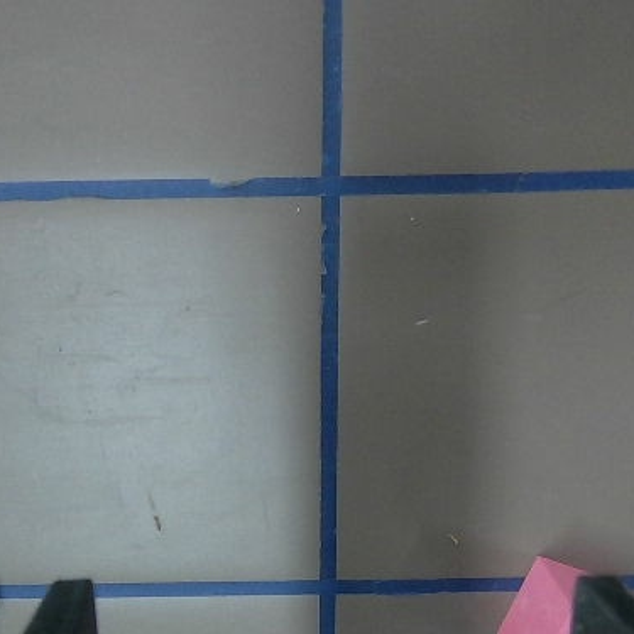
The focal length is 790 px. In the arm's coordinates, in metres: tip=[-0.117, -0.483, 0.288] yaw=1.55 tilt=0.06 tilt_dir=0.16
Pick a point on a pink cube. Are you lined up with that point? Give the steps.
Pink cube: pixel (535, 633)
Spot straight below the gripper: (302, 337)
Offset right in the picture: about 0.128 m
Offset up in the picture: about -0.164 m
Picture right, in the arm's axes = (cos(yaw), sin(yaw)) = (cos(1.55), sin(1.55)) = (0.021, 1.000)
Picture up, in the arm's axes = (-sin(yaw), cos(yaw)) = (-1.000, 0.021)
Move = offset right * picture right + offset up * picture up = 0.128 * (0.021, 1.000) + (-0.164) * (-1.000, 0.021) = (0.167, 0.125) m
Goal = tip + move = (-0.117, -0.483) + (0.167, 0.125) = (0.050, -0.358) m
Distance to move = sqrt(0.167^2 + 0.125^2) = 0.209 m
Lined up (within 0.02 m)? 0.209 >= 0.02, so no
